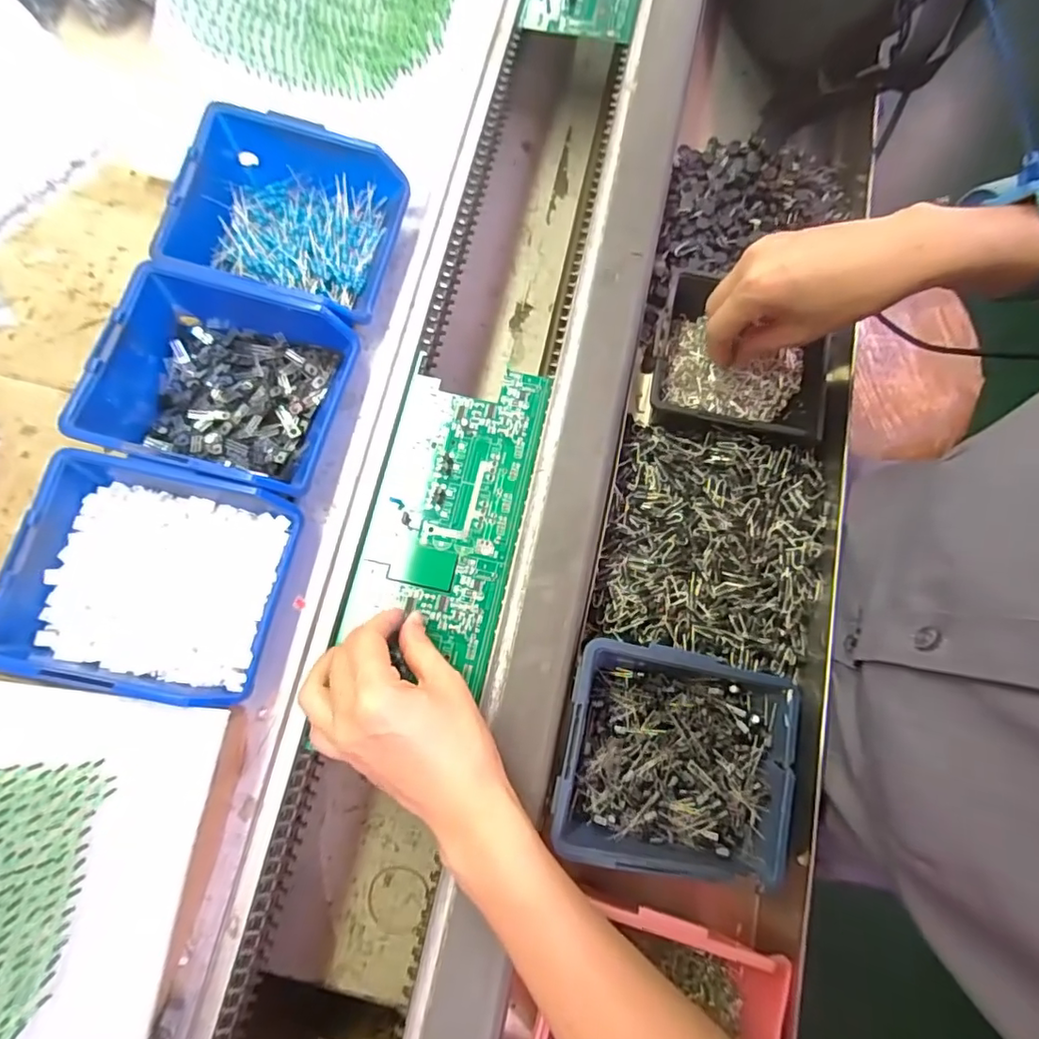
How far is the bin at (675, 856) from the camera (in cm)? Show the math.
Endpoints: (566, 748), (795, 779)
Physical size ≈ 13.9 cm
Apparent size = √((795 − 566)² + (779 − 748)²) = 231 px
Focal length ≈ 550 px
Depth = focal length × physical size / apparent size = 550 × 13.9 / 231 = 33.1 cm
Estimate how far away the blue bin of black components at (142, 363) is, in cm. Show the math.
Endpoints: (99, 337), (335, 416)
Physical size ≈ 15.2 cm
Apparent size = √((335 − 99)² + (416 − 337)²) = 249 px
Depth = focal length × physical size / apparent size = 550 × 15.2 / 249 = 33.6 cm
